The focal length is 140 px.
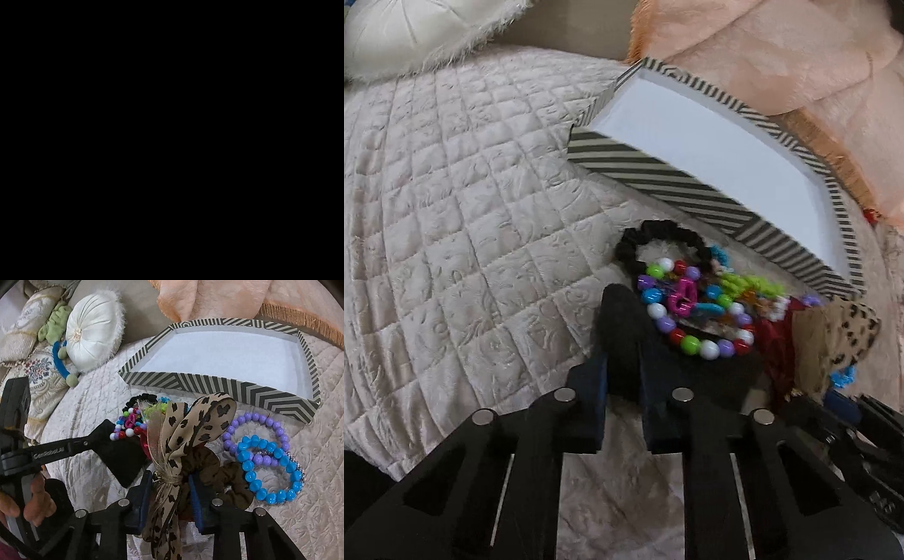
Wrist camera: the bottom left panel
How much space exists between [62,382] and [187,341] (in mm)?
612

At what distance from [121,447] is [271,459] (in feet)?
0.516

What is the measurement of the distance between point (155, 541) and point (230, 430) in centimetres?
12.5

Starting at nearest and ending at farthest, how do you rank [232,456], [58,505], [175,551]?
[175,551] → [232,456] → [58,505]

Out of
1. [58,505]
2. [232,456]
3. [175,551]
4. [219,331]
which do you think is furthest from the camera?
[219,331]

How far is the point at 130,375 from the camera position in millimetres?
252

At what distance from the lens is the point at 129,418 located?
19.8 centimetres

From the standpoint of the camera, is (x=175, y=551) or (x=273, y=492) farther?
(x=273, y=492)

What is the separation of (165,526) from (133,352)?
47.9 centimetres

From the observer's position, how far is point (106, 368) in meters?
0.451

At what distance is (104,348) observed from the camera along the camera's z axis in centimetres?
44.6

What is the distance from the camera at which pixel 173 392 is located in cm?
22.2

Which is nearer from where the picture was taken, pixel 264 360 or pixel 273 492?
pixel 273 492

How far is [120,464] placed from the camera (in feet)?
0.490

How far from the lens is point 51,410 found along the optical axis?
521 mm

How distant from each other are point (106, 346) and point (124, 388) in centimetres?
28.3

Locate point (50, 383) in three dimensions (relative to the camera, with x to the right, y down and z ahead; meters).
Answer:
(-0.583, -0.202, 0.504)

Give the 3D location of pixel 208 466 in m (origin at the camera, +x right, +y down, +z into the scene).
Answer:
(0.028, 0.034, 0.102)

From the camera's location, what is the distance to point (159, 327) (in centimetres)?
48.8

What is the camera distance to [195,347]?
28.3 centimetres

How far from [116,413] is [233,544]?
10.18 inches

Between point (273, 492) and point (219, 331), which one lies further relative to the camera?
point (219, 331)

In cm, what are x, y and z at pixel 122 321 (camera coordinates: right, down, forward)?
(-17.0, -35.7, 40.6)
